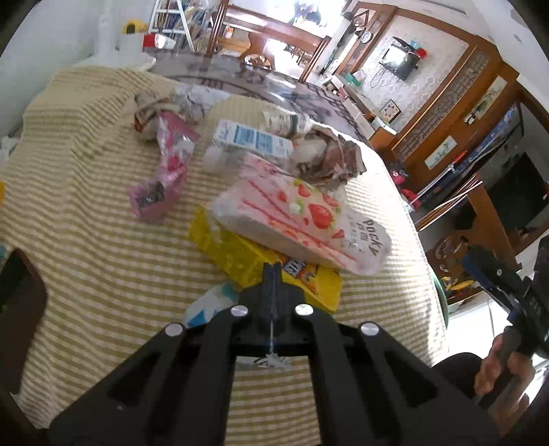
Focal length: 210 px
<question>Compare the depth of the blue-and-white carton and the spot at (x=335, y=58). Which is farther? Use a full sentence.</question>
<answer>Depth comparison of the blue-and-white carton and the spot at (x=335, y=58): the farther is the spot at (x=335, y=58).</answer>
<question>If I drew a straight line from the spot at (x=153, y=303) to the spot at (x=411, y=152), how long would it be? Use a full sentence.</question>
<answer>In the real scene, the spot at (x=153, y=303) and the spot at (x=411, y=152) are separated by 276.3 centimeters, point to point.</answer>
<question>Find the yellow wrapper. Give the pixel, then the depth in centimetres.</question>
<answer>(x=233, y=250), 15.5 centimeters</answer>
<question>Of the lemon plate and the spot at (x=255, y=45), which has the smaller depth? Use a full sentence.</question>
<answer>This photo doesn't show any lemon plate.</answer>
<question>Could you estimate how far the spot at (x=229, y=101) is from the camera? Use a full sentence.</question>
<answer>Looking through the camera, the spot at (x=229, y=101) is about 35.9 centimeters away.</answer>
